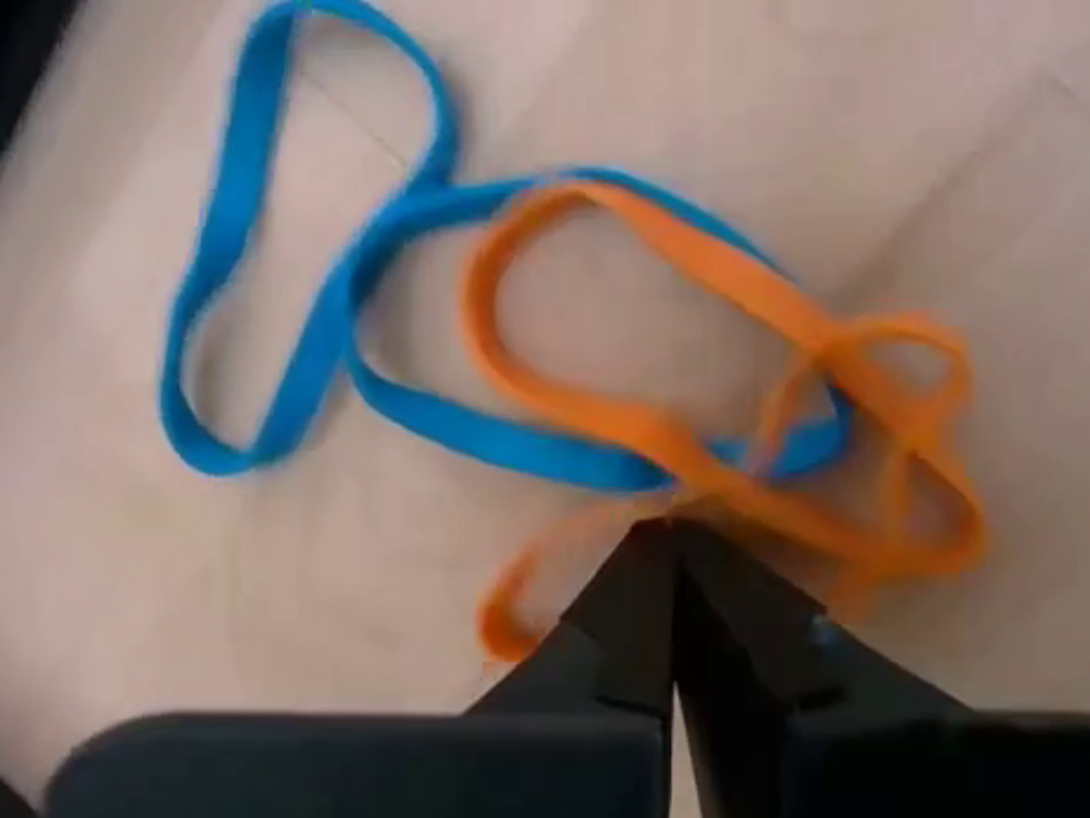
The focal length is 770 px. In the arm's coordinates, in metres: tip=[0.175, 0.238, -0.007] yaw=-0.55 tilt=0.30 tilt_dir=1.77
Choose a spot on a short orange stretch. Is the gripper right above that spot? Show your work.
Short orange stretch: pixel (883, 554)
Going straight down, the gripper lands at: (672, 566)
Offset right in the picture ≈ 0.027 m
Offset up in the picture ≈ 0.005 m
Picture right, in the arm's axes = (cos(yaw), sin(yaw)) = (cos(-0.55), sin(-0.55)) = (0.853, -0.523)
Picture up, in the arm's axes = (-sin(yaw), cos(yaw)) = (0.523, 0.853)
Move = offset right × picture right + offset up × picture up = 0.027 × (0.853, -0.523) + 0.005 × (0.523, 0.853) = (0.026, -0.010) m
Goal = tip + move = (0.175, 0.238) + (0.026, -0.010) = (0.201, 0.228) m
Distance to move = √(0.026² + (-0.010)²) = 0.028 m
Lined up (within 0.02 m)? 0.028 ≥ 0.02, so no
